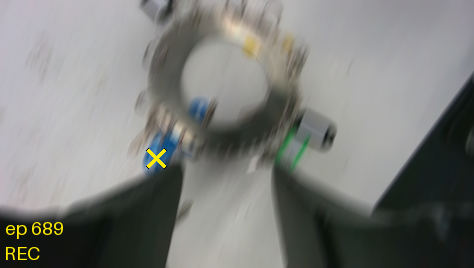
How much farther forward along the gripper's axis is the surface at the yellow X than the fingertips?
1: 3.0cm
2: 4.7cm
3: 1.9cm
2
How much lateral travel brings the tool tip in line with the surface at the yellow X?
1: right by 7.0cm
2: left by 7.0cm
2
